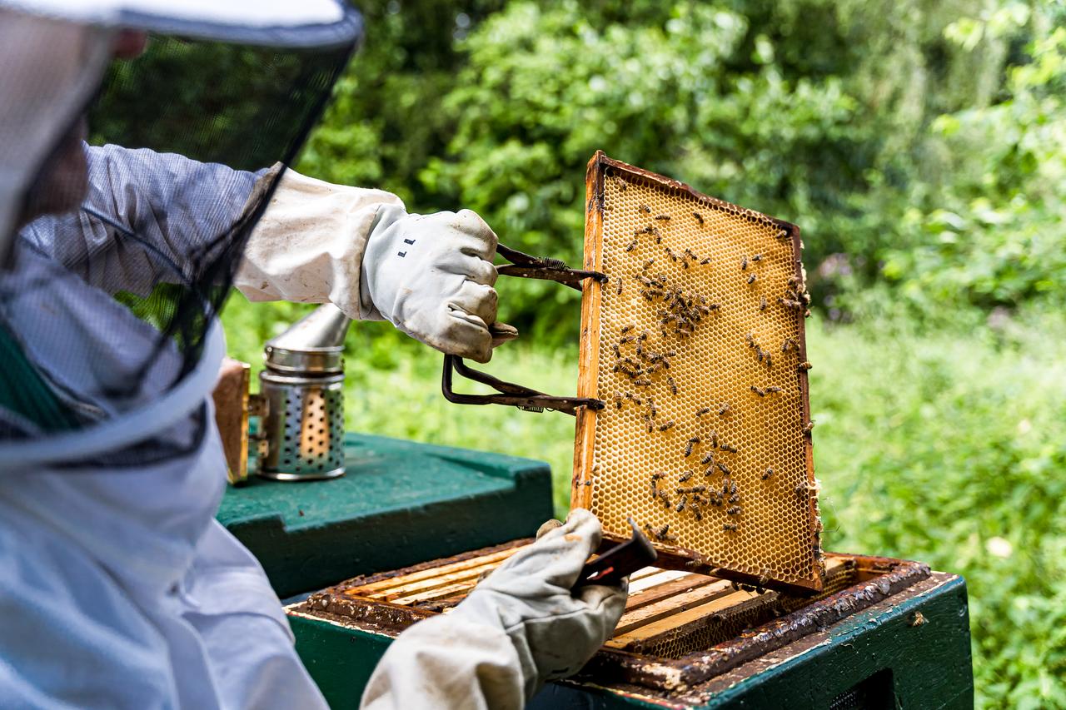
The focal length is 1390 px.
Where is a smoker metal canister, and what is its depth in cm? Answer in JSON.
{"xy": [305, 399], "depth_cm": 160.1}
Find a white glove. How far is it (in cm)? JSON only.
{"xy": [376, 263], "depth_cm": 121.4}
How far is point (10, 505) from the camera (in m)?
0.891
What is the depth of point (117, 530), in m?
0.908
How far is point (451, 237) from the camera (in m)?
1.178
